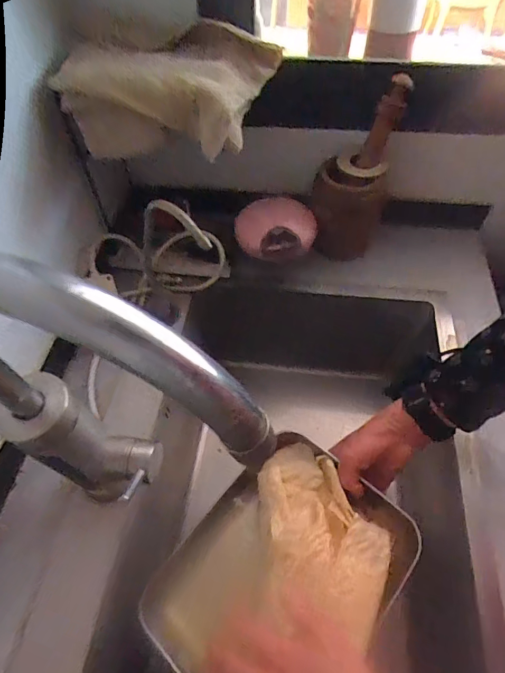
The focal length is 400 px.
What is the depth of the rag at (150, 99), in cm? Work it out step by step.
Edge pixels: (48, 82), (266, 84)
Actual size ~ 26.7 cm
Apparent size = sqrt((266 - 48)**2 + (84 - 82)**2) = 218 px
Depth = focal length * actual size / apparent size = 400 * 26.7 / 218 = 49.0 cm
